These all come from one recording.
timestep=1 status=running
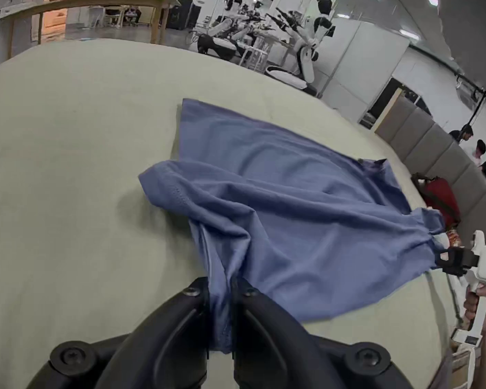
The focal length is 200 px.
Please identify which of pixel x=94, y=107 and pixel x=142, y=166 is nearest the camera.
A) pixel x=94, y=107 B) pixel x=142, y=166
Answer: B) pixel x=142, y=166
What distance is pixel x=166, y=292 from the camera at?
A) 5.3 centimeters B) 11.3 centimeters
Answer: B) 11.3 centimeters
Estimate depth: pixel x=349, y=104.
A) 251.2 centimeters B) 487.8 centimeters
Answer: A) 251.2 centimeters
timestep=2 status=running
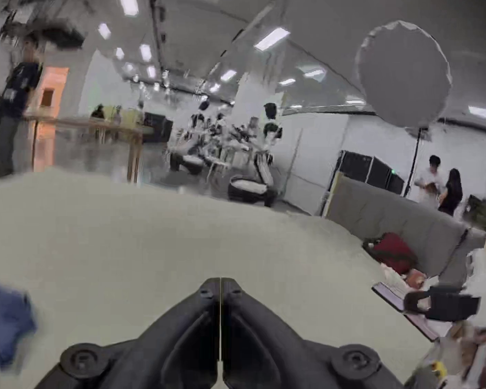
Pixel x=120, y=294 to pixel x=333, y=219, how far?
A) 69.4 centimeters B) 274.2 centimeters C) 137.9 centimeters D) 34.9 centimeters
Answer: C) 137.9 centimeters
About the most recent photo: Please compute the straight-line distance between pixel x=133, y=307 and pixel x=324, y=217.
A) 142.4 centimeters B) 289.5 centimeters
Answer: A) 142.4 centimeters
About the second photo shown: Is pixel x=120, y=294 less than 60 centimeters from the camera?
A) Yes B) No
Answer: A) Yes
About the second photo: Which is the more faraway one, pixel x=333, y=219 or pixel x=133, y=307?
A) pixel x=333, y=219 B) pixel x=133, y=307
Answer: A) pixel x=333, y=219
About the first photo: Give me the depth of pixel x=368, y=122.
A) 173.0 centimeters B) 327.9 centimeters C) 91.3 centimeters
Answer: B) 327.9 centimeters
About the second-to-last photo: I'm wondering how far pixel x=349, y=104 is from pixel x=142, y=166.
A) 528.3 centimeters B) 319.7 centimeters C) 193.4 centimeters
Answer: B) 319.7 centimeters
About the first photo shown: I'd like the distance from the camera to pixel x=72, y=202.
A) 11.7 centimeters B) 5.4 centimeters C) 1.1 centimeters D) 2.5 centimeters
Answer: A) 11.7 centimeters
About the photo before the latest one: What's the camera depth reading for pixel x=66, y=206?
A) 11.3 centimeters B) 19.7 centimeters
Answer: A) 11.3 centimeters
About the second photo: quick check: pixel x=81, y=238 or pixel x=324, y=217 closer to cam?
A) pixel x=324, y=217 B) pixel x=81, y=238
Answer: B) pixel x=81, y=238
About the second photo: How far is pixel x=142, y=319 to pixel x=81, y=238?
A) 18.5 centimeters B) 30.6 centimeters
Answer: B) 30.6 centimeters
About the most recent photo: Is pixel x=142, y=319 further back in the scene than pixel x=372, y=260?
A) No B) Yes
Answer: A) No
